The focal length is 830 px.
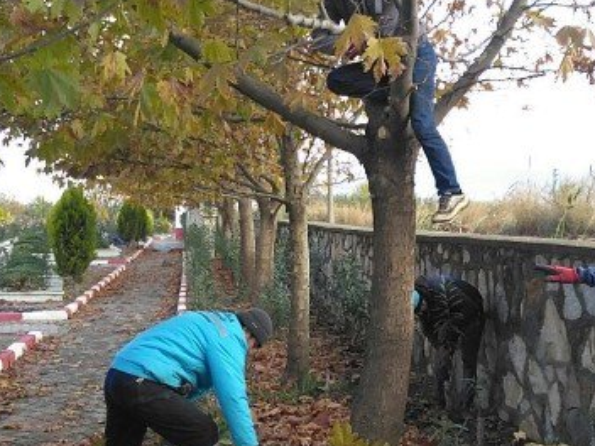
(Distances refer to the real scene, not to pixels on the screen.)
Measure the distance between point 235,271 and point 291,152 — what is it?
436 inches

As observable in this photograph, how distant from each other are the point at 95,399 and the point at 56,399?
16.1 inches

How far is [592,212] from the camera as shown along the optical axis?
24.1ft

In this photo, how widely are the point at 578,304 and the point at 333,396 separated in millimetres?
2896

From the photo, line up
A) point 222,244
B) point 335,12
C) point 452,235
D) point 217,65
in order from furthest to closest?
point 222,244
point 452,235
point 335,12
point 217,65

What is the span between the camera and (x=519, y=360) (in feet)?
18.6

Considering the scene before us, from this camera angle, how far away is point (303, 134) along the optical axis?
341 inches

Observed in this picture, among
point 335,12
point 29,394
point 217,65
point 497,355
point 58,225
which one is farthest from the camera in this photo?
point 58,225

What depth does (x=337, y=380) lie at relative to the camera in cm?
783

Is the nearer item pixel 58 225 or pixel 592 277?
pixel 592 277

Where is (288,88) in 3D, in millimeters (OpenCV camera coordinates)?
(-62, -891, 5533)

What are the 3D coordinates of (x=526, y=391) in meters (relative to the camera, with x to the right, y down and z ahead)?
(1.52, 1.12, 5.53)

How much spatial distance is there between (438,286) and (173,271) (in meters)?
22.0

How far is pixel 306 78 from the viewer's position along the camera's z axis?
7.50 metres

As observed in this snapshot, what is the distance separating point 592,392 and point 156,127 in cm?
423

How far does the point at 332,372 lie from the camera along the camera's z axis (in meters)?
8.36

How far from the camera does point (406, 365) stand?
5.20 meters

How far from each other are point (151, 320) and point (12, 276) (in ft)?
18.9

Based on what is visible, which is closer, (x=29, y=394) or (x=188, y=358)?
(x=188, y=358)

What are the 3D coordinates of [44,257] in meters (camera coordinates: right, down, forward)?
(-5.83, 0.80, 19.14)

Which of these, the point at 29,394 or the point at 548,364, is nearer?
the point at 548,364

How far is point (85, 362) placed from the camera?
34.3ft
